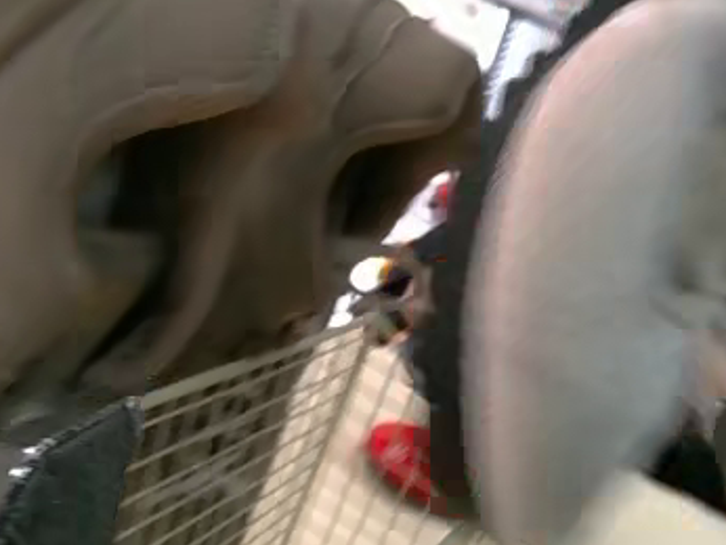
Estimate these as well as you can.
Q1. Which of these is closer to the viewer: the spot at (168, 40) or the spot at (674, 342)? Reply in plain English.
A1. In the depth comparison of the spot at (168, 40) and the spot at (674, 342), the closer one is the spot at (674, 342).

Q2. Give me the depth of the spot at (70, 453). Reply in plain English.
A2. Measured from the camera, the spot at (70, 453) is 7.8cm away.

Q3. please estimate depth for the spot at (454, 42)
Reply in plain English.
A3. From the lens, the spot at (454, 42) is about 25.2cm away.

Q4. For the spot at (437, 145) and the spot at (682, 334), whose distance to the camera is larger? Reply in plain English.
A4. Of the spot at (437, 145) and the spot at (682, 334), the more distant from the viewpoint is the spot at (437, 145).

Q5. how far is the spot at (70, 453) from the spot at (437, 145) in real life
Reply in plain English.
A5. The vector from the spot at (437, 145) to the spot at (70, 453) has a length of 19.4cm.

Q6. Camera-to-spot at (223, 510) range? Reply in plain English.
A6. In camera coordinates, the spot at (223, 510) has a depth of 30.4cm.

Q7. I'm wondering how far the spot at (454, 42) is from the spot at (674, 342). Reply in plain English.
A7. The distance of the spot at (674, 342) from the spot at (454, 42) is about 14.4cm.

